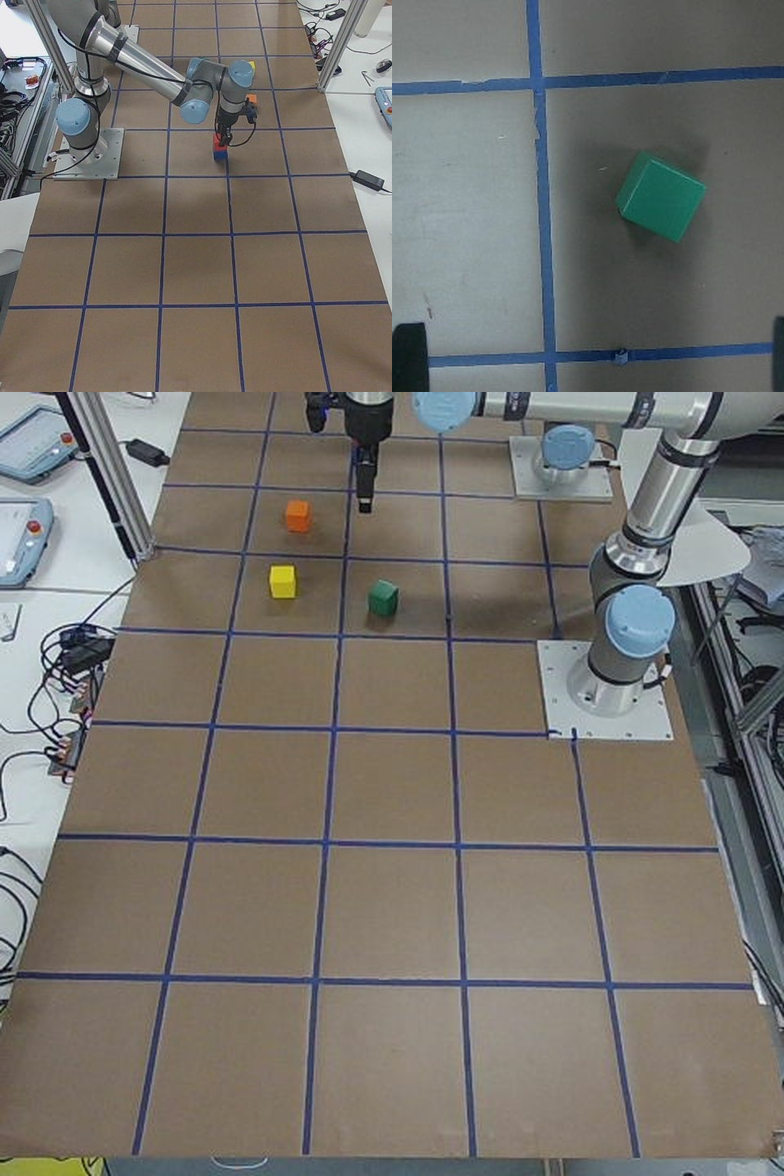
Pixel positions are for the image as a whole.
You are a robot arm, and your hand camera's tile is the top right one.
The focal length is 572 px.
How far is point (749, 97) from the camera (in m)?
0.474
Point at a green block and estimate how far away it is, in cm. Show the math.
Location: (661, 196)
Edges: (643, 227), (675, 167)
Size in pixels = sqrt((675 - 643)**2 + (227 - 167)**2) = 68 px
Actual size ~ 5.5 cm
Distance from the camera = focal length * actual size / size in pixels = 572 * 5.5 / 68 = 46.3 cm
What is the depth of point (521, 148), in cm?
48.6
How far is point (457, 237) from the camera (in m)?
0.500
